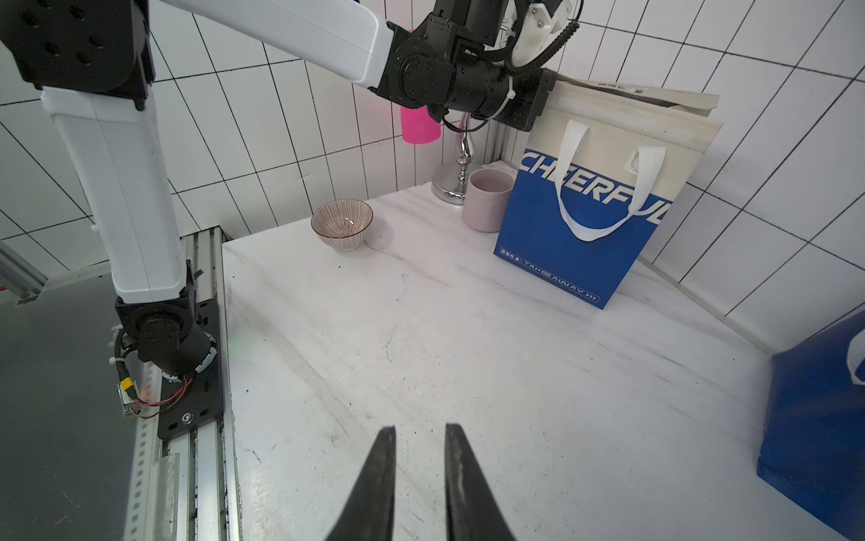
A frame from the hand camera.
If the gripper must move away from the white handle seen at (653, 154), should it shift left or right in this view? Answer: Left.
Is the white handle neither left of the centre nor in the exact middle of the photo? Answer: Yes.
